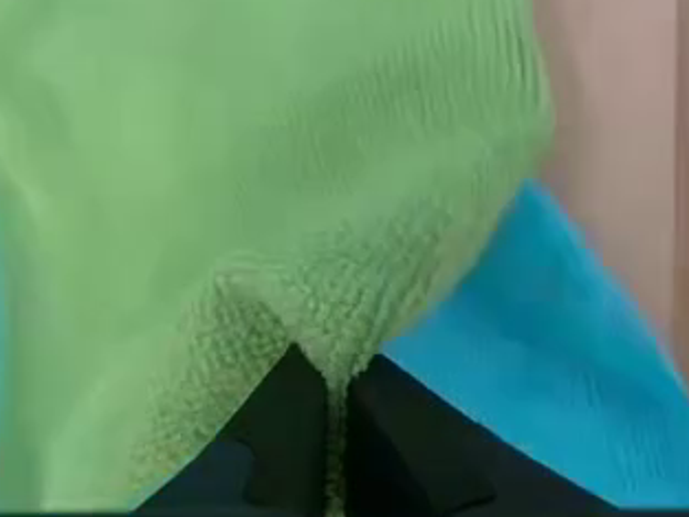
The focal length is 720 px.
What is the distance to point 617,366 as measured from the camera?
17.5 cm

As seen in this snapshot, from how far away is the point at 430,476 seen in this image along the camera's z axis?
0.066 m

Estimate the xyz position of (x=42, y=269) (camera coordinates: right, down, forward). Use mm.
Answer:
(-84, 3, 189)

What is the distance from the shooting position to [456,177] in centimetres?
16.2

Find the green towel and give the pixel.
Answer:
[307,317]

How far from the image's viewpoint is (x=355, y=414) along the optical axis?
3.36 inches

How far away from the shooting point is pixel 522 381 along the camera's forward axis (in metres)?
0.179

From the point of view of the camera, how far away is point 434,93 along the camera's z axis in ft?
0.559

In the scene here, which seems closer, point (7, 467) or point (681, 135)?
point (681, 135)

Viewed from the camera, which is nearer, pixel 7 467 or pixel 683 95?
pixel 683 95

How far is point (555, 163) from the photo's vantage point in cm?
17.9

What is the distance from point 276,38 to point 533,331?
3.74 inches

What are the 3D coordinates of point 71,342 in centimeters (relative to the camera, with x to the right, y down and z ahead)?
(-7.5, 2.3, 18.9)

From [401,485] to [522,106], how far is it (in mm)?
122

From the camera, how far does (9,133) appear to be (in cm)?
18.9

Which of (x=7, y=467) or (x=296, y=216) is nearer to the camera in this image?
(x=296, y=216)

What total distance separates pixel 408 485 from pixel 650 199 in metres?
0.131
